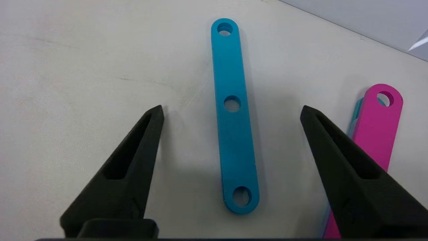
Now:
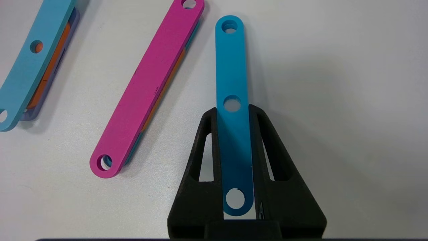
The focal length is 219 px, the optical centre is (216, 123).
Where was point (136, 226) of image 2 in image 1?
out of view
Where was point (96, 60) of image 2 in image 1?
out of view
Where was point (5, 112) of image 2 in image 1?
out of view
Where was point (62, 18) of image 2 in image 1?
out of view
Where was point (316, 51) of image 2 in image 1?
out of view
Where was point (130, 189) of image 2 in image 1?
out of view
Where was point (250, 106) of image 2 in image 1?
moved
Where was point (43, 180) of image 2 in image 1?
out of view
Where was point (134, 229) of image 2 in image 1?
out of view
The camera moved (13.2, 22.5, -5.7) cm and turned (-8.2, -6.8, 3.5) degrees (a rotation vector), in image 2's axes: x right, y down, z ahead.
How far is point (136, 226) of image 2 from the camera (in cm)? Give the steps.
Match in image 1: out of view, so can't triangulate
Depth ≈ 13.2 cm
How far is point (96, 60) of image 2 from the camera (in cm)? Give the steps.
Match in image 1: out of view, so can't triangulate
Depth ≈ 15.1 cm
